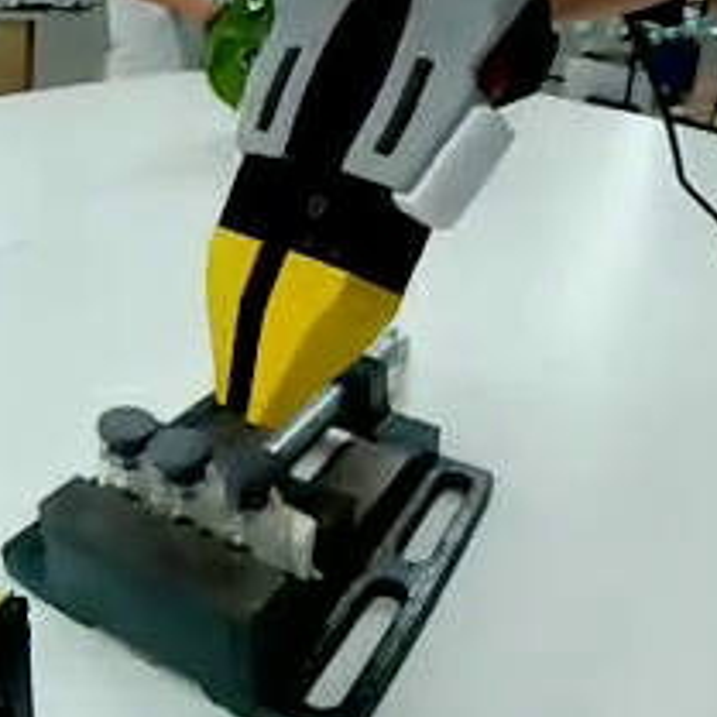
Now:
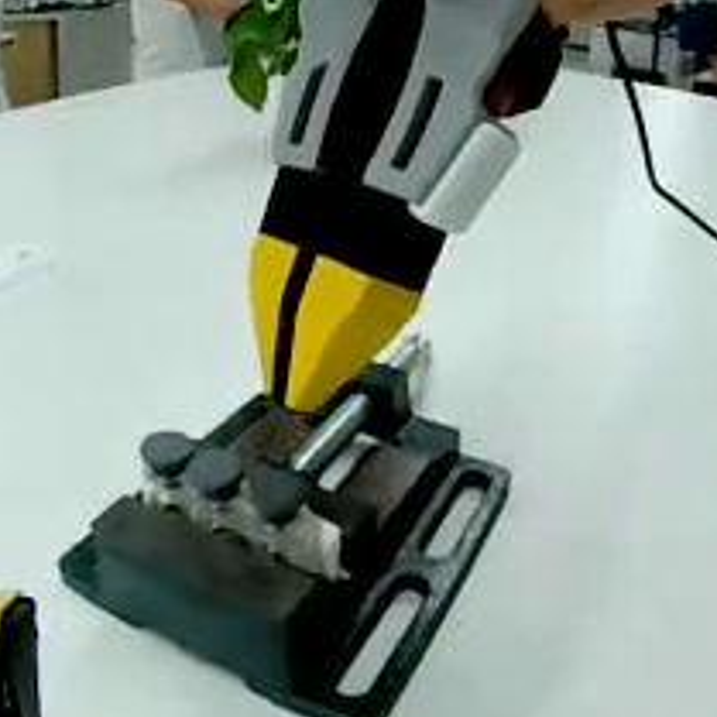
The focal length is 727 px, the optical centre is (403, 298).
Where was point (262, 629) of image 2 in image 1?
[225, 630]
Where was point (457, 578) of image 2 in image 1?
[436, 585]
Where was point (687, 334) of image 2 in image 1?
[668, 348]
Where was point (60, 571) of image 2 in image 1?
[2, 558]
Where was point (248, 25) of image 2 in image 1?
[228, 24]
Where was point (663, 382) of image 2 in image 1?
[646, 394]
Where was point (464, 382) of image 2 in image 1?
[445, 384]
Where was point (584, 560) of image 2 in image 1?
[570, 570]
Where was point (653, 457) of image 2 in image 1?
[638, 468]
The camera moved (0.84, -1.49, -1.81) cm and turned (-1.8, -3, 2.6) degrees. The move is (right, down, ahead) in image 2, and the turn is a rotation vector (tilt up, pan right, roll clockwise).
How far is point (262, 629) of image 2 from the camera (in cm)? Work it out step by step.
In image 1: (225, 630)
Lens distortion: too large to triangulate
Estimated depth ≈ 20.1 cm
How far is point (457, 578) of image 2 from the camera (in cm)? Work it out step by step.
In image 1: (436, 585)
Lens distortion: too large to triangulate
Estimated depth ≈ 26.9 cm
